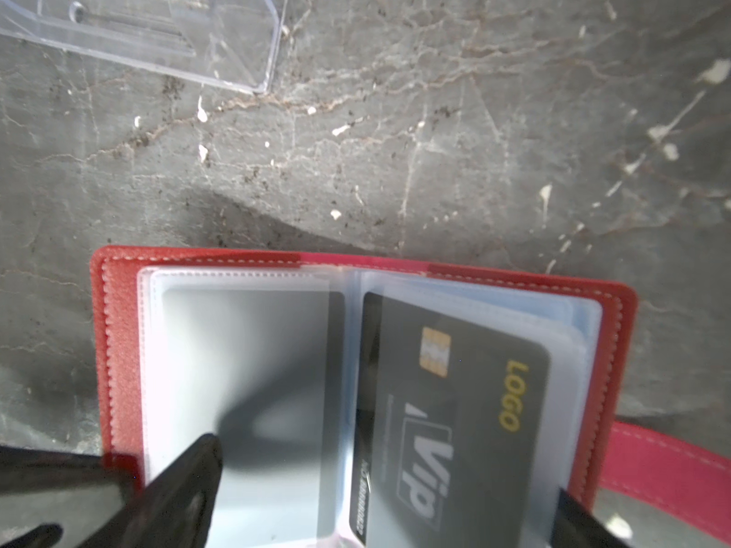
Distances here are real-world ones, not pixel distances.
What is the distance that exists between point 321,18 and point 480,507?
0.14 m

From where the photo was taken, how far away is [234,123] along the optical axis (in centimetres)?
10.9

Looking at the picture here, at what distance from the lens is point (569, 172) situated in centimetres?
9.3

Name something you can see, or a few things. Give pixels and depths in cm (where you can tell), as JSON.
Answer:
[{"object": "Vip card", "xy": [448, 428]}, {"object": "card holder", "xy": [121, 341], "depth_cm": 8.6}, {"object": "plain dark card", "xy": [258, 371], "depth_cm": 9.2}]

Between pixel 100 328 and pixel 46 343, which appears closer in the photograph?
pixel 100 328

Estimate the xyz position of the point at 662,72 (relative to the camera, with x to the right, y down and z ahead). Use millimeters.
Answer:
(80, -51, 86)

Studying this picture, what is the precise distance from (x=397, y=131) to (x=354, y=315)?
2.26 inches

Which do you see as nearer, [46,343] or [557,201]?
[557,201]

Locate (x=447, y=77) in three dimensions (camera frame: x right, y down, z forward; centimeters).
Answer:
(2.5, -5.6, 9.5)

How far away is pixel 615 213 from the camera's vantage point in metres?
0.09

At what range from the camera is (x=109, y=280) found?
0.273ft

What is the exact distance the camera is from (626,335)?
8.8 cm

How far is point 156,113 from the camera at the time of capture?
11.4 centimetres

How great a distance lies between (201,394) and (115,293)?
0.04 meters

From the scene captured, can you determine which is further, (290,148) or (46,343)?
(46,343)

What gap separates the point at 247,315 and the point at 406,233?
5.6 cm

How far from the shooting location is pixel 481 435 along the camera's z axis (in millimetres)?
73

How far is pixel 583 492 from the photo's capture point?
3.42 inches
